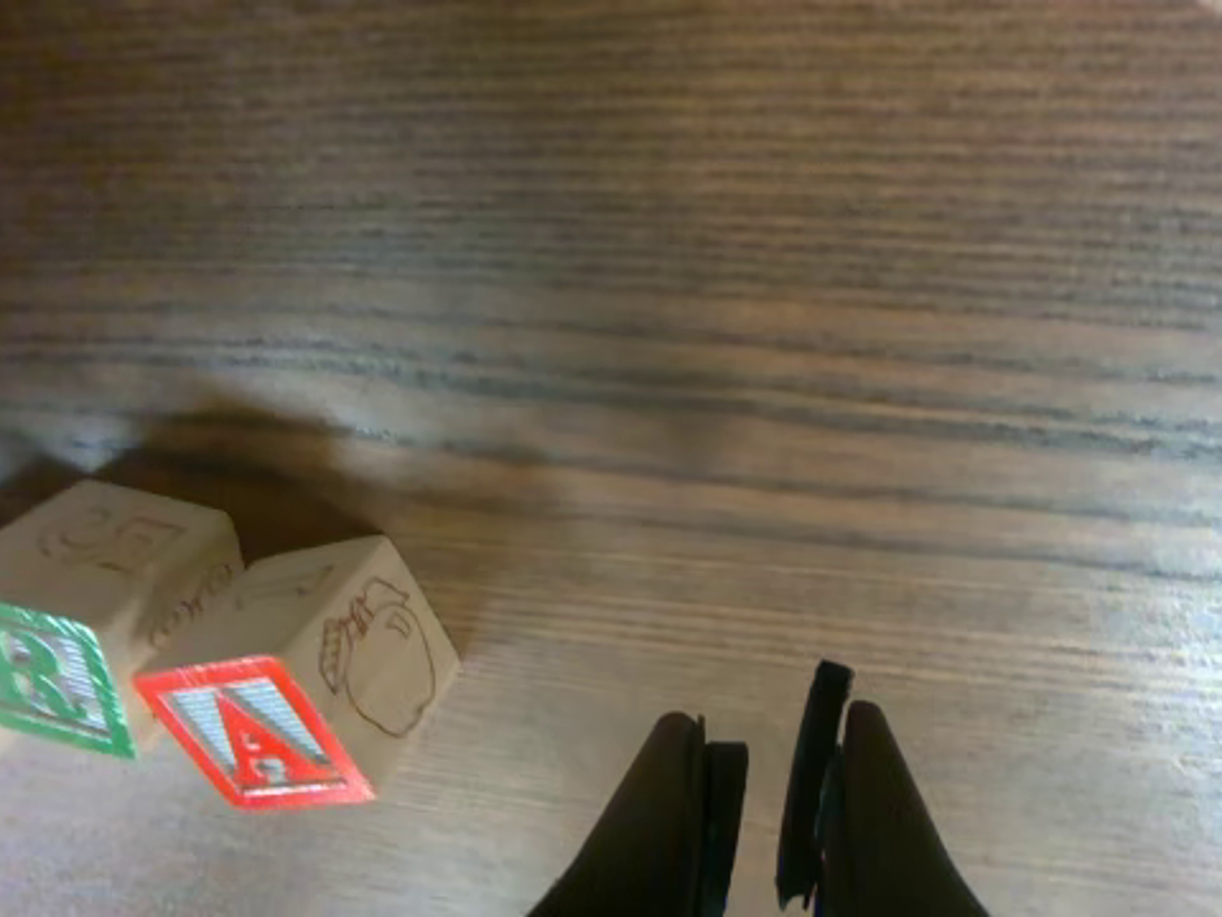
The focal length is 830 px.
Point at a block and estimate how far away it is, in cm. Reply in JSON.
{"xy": [296, 689], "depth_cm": 11.7}
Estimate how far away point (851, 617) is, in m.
0.13
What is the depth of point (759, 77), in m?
0.10
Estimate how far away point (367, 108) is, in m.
0.11
